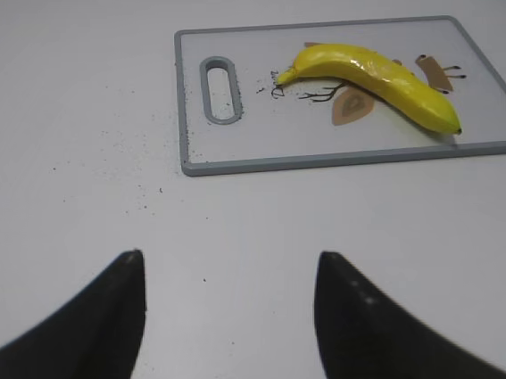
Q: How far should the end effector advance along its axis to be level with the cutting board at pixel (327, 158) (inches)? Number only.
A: 11.6
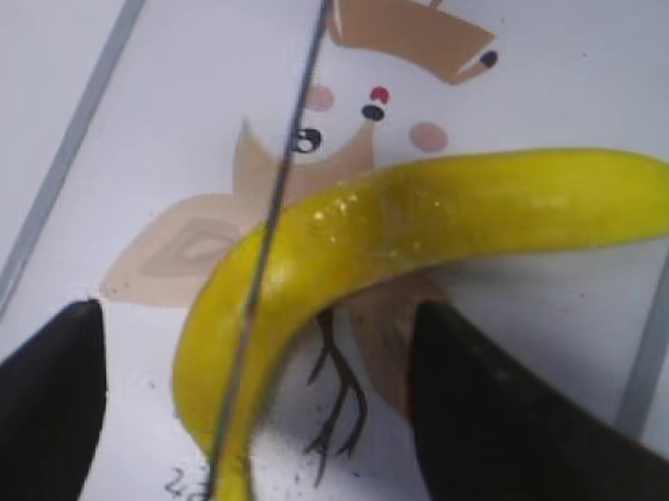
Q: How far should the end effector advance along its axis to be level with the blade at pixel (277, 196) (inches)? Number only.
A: 4.7
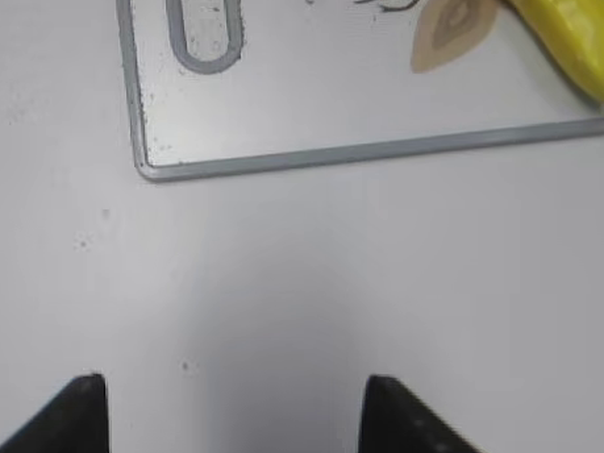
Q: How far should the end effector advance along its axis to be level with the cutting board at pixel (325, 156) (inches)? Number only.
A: 9.8
